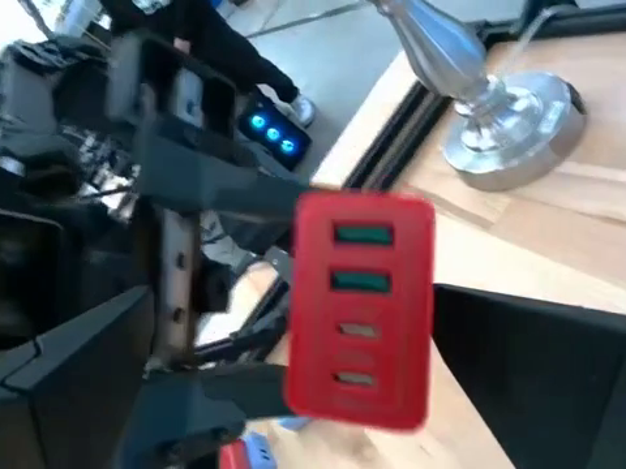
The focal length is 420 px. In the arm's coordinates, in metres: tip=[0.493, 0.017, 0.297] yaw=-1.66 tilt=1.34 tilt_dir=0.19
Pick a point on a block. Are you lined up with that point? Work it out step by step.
Block: pixel (363, 306)
Where the gripper would land if lowered straight down: right of the picture
Error right in the picture: about 0.020 m (measured in the arm's xy plane; from this camera angle, the point appears left of the landing spot)
Error up in the picture: about -0.013 m
Picture right, in the arm's axes = (cos(yaw), sin(yaw)) = (cos(-1.66), sin(-1.66)) = (-0.089, -0.996)
Picture up, in the arm's axes = (-sin(yaw), cos(yaw)) = (0.996, -0.089)
Move = error right * picture right + error up * picture up = 0.020 * (-0.089, -0.996) + (-0.013) * (0.996, -0.089) = (-0.015, -0.019) m
Target = tip + move = (0.493, 0.017) + (-0.015, -0.019) = (0.478, -0.002) m
Length of the move = sqrt((-0.015)^2 + (-0.019)^2) = 0.024 m
Lined up (within 0.02 m)? 0.024 >= 0.02, so no
